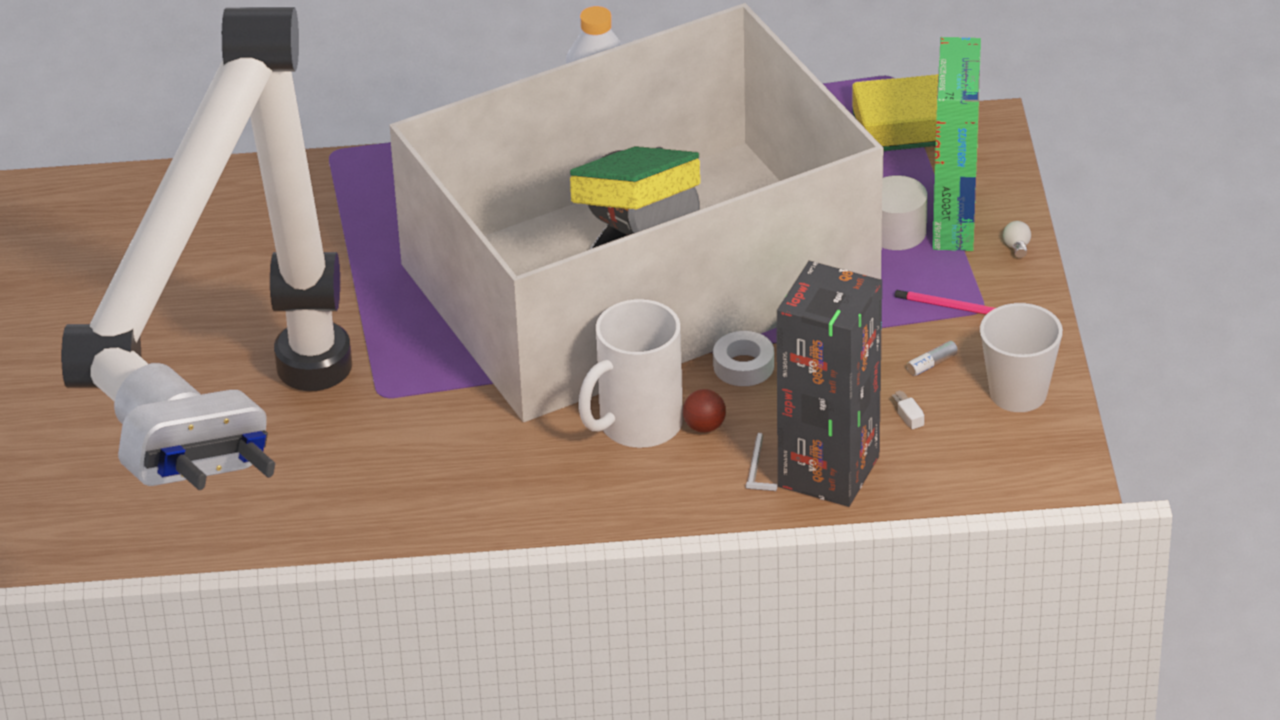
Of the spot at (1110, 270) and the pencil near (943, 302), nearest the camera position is the pencil near (943, 302).
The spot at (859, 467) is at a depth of 11.7 ft.
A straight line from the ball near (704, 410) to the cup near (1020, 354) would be 1.0 ft long.
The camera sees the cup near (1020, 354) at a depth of 12.0 ft.
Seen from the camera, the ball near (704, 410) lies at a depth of 11.8 ft.
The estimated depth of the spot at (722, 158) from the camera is 12.9 ft.
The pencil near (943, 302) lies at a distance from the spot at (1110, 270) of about 3.5 ft.
